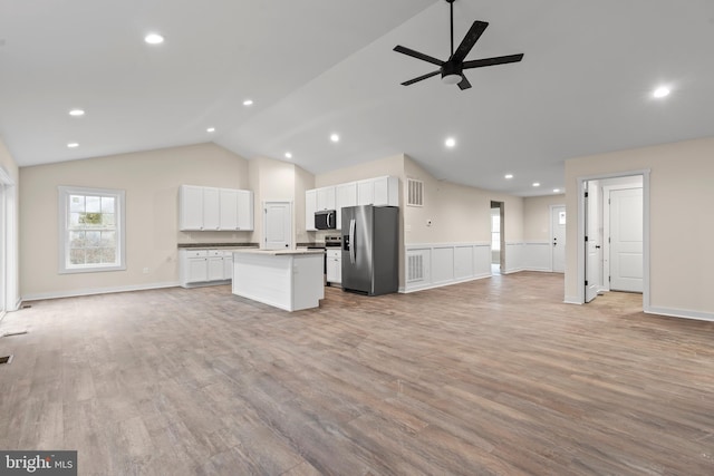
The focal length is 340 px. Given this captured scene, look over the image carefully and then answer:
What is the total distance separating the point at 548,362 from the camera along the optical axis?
3037mm

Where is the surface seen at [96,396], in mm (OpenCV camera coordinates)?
(-1859, 1130, 2443)

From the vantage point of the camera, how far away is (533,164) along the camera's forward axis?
259 inches

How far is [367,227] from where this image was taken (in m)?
6.39

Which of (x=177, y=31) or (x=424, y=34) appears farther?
(x=424, y=34)

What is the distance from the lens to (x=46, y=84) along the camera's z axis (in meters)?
3.20

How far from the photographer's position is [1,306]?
518 centimetres

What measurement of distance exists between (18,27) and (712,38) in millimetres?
5439

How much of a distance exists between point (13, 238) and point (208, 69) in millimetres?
4486

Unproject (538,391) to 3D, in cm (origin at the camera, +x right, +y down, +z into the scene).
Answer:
(131, 111, 247)

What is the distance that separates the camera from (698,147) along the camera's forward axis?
4590mm

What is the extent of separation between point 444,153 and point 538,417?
5209 mm

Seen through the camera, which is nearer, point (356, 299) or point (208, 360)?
point (208, 360)

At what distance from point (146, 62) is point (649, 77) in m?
5.16

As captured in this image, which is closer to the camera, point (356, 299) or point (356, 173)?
point (356, 299)

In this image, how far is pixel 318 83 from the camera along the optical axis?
4.95m

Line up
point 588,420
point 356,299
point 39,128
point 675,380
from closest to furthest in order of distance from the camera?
1. point 588,420
2. point 675,380
3. point 39,128
4. point 356,299

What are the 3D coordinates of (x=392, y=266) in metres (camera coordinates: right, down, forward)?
(0.69, 0.57, 6.73)

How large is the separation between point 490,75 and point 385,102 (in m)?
1.56

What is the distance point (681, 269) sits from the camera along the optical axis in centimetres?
473

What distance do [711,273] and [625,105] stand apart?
2.54m

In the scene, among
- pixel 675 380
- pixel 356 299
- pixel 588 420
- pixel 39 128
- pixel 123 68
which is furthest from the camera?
pixel 356 299

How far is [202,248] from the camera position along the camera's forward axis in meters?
7.82
